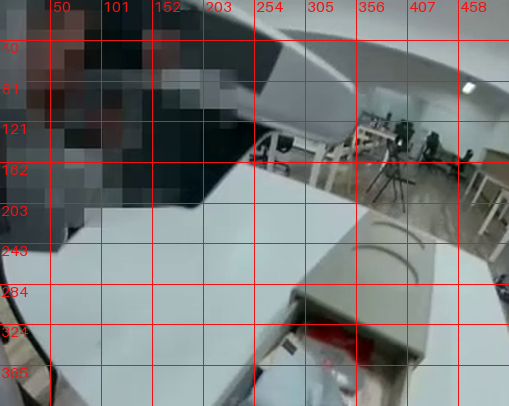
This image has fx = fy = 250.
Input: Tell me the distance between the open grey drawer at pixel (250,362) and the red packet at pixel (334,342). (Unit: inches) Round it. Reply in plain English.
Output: Measured in 3D, the distance from the open grey drawer at pixel (250,362) to the red packet at pixel (334,342) is 3 inches.
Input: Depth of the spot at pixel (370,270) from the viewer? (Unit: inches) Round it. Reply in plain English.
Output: In camera coordinates, the spot at pixel (370,270) has a depth of 8 inches.
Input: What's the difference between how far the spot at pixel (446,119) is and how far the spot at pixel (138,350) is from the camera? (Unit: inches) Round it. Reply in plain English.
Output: Measured from the camera, the spot at pixel (446,119) sits behind the spot at pixel (138,350) by 193 inches.
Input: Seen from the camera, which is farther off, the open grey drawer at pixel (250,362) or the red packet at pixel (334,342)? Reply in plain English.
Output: Seen from the camera, of the open grey drawer at pixel (250,362) and the red packet at pixel (334,342) the further one is the red packet.
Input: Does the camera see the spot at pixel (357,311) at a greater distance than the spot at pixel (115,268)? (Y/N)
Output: N
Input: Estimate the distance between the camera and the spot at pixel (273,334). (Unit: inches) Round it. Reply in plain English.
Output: The range from the camera to the spot at pixel (273,334) is 7 inches.
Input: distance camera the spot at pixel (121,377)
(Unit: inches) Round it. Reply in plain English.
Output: The estimated depth of the spot at pixel (121,377) from the camera is 7 inches.
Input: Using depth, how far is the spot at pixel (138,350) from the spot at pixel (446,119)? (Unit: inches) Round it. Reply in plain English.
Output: The distance separating the spot at pixel (138,350) and the spot at pixel (446,119) is roughly 279 inches.
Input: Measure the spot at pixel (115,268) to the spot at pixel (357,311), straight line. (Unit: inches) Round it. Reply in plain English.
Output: A string stretched from the spot at pixel (115,268) to the spot at pixel (357,311) would measure 11 inches.
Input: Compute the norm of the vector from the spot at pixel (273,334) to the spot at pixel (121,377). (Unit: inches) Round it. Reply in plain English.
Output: From the spot at pixel (273,334) to the spot at pixel (121,377) it is 5 inches.
